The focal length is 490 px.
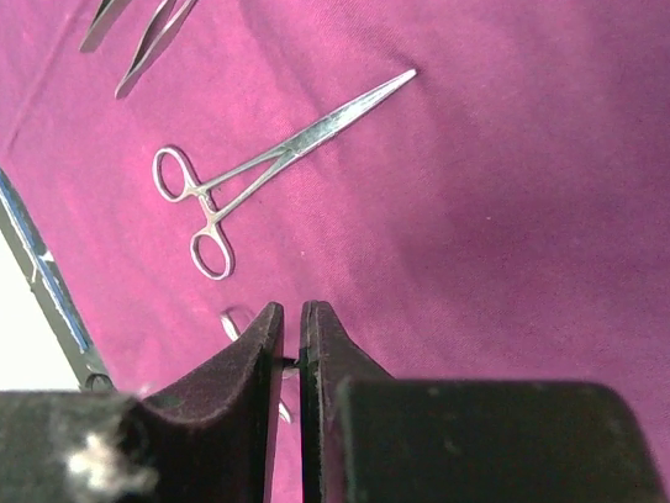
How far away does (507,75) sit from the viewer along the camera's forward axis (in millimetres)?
136

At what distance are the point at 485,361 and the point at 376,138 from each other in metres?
0.087

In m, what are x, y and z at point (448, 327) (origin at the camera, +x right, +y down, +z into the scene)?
(0.041, 0.028, 0.177)

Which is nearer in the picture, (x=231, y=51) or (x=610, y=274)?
(x=610, y=274)

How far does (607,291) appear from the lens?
14.1 cm

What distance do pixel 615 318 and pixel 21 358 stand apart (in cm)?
61.5

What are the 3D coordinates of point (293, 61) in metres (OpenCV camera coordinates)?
(-0.015, -0.068, 0.174)

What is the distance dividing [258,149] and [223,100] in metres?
0.026

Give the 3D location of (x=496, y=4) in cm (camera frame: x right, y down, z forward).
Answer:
(4.3, -6.6, 13.1)

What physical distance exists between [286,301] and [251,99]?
0.299 ft

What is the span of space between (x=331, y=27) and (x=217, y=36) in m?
0.058

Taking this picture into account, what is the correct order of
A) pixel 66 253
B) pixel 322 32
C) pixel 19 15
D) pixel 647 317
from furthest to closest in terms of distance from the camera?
1. pixel 66 253
2. pixel 19 15
3. pixel 322 32
4. pixel 647 317

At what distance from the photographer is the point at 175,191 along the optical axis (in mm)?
248

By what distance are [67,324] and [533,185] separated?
1.331 ft

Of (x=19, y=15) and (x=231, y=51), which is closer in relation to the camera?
(x=231, y=51)

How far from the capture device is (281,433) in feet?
0.878

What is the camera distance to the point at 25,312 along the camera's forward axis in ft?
1.567

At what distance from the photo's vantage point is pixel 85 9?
0.236m

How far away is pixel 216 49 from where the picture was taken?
196 mm

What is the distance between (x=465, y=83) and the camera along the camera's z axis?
143 mm

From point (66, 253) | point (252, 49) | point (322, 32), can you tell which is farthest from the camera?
point (66, 253)

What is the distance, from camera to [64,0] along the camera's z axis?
244mm

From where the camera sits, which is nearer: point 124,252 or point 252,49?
point 252,49
